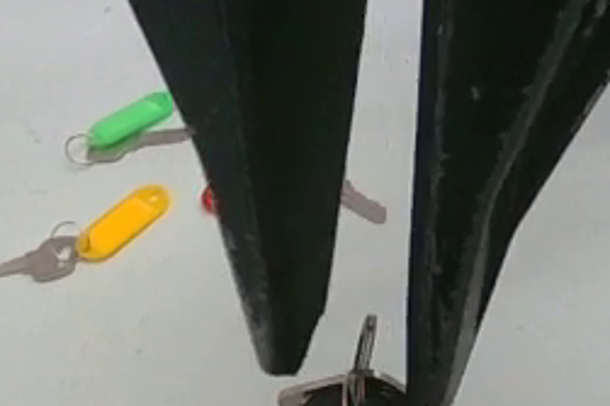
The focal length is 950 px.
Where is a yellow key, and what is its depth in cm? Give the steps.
Pixel: (144, 203)
Opposite edges: (81, 256), (164, 190)
Span in the image = sqrt((164 - 81)**2 + (256 - 190)**2) = 106 px
Real span ~ 4.8 cm
Depth = focal length * real span / span in the image = 950 * 4.8 / 106 = 43.0 cm
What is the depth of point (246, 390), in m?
0.358
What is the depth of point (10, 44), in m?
0.542
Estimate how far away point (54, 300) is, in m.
0.409
